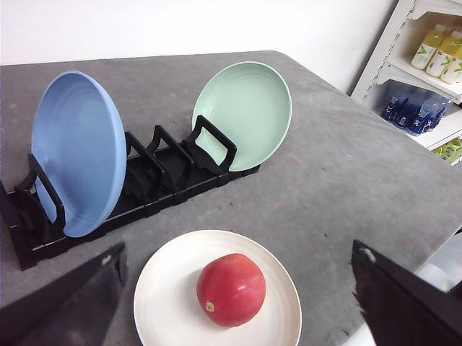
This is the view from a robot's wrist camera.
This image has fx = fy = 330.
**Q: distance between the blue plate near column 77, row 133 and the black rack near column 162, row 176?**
Looks like 4.9 inches.

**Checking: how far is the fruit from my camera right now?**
Its depth is about 14.0 inches.

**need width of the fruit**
It measures about 3.0 inches.

